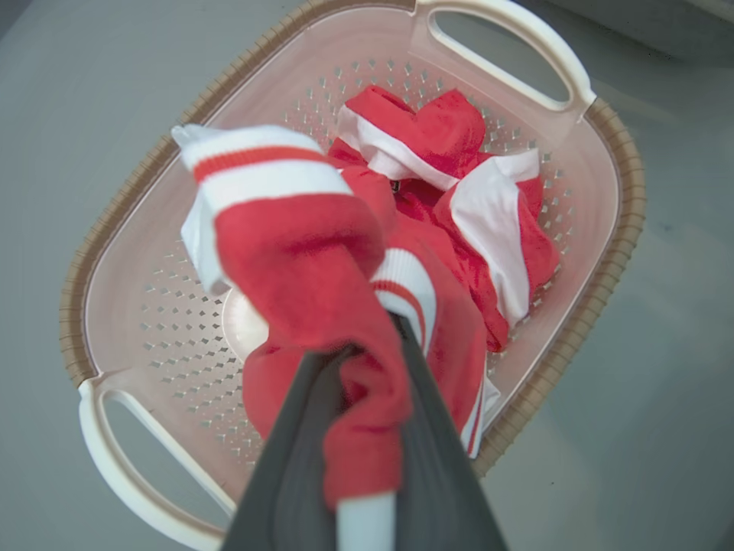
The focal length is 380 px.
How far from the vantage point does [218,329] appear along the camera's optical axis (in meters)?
0.293

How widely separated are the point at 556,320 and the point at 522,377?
1.53 inches

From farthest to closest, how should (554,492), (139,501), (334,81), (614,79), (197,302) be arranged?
(614,79) → (554,492) → (197,302) → (334,81) → (139,501)

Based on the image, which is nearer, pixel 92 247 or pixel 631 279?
pixel 92 247

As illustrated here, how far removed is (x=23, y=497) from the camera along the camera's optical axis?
33.9cm

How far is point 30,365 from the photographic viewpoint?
359 millimetres

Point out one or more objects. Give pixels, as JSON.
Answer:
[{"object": "clothing", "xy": [299, 253]}]

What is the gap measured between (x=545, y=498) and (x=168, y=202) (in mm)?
361

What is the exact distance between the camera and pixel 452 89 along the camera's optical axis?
0.806ft

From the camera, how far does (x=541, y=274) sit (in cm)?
23.5

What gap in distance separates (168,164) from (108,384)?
123mm

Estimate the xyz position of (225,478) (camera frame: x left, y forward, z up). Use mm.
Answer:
(76, 200, -109)

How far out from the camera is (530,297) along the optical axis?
23.1 cm

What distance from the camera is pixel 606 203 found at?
21.3cm

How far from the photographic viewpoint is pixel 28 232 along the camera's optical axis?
1.256 ft

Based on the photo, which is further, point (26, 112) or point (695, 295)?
point (26, 112)

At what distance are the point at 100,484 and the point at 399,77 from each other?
436 millimetres

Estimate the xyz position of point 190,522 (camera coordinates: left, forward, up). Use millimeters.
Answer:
(77, 160, -108)
